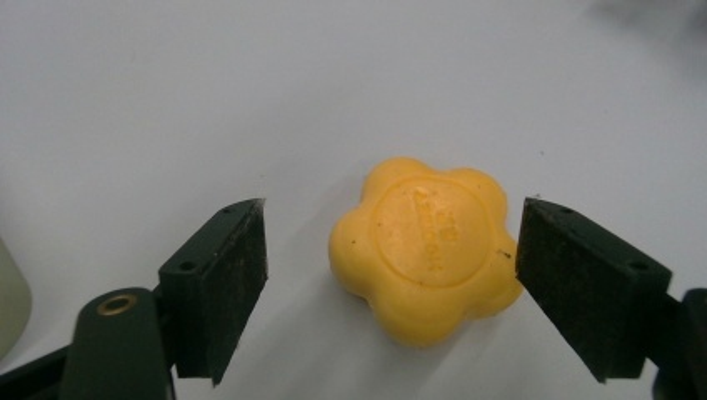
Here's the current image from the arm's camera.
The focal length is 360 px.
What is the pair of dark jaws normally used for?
They are used for gripping and picking up objects.
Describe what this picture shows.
A yellow, flower-shaped object that looks like a bar of soap sits on a white surface between two dark gripper jaws.
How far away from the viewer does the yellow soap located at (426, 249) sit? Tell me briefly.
That's 12 centimetres.
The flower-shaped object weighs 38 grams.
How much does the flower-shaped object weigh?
It weighs 38 grams.
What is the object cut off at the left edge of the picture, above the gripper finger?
Something pale with a rounded edge
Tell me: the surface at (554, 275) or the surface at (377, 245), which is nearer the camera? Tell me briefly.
It's the surface at (554, 275).
